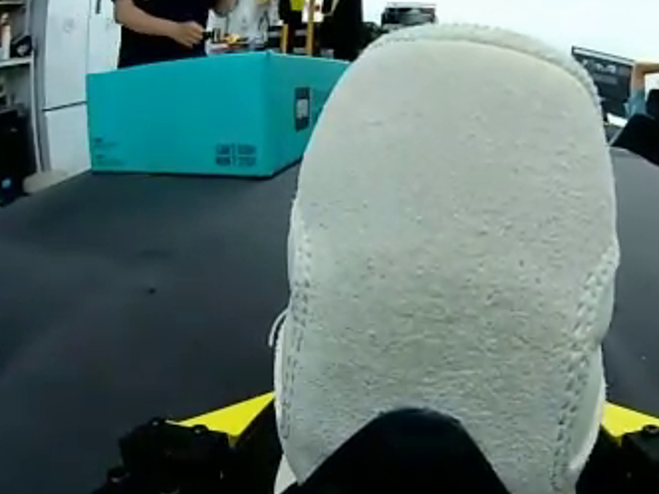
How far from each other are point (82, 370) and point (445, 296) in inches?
7.06

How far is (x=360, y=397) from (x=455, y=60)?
62 mm

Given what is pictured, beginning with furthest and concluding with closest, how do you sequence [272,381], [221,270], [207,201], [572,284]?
[207,201] → [221,270] → [272,381] → [572,284]

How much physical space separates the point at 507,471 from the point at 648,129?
2.170 metres

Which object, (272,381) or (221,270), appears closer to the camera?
(272,381)

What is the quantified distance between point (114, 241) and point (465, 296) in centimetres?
31.3

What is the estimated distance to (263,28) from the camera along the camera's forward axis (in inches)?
122.77

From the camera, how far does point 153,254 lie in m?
0.283

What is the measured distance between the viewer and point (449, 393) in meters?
0.063

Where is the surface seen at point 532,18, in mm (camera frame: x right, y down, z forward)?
(1397, -1697, 2472)

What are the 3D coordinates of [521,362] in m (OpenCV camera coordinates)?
(0.030, 0.019, 0.061)

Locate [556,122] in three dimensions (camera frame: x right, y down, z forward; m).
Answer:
(0.038, -0.022, 0.062)

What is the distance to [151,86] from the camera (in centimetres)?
45.8

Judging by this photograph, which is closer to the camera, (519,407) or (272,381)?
(519,407)

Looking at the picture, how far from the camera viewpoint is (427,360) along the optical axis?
65 millimetres

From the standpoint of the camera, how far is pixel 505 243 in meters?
0.062

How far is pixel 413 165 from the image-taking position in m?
0.068

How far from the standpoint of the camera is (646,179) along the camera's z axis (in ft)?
1.773

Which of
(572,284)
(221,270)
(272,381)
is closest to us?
(572,284)

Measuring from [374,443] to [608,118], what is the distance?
116.33 inches

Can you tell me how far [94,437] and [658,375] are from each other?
24.5cm

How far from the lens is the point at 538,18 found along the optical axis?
2.454 metres

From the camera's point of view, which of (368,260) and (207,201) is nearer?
(368,260)
